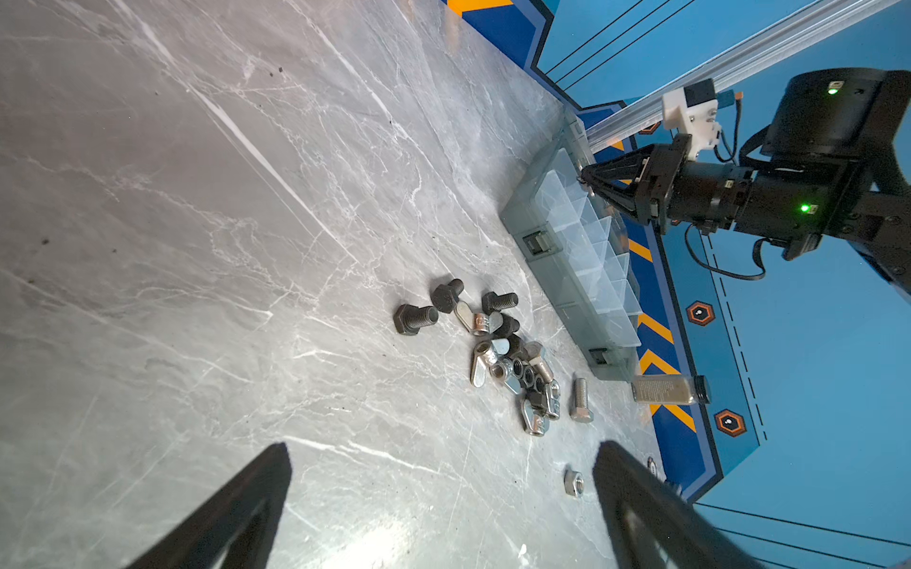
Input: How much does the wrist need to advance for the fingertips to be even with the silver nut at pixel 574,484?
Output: ~16.7cm
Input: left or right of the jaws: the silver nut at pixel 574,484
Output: right
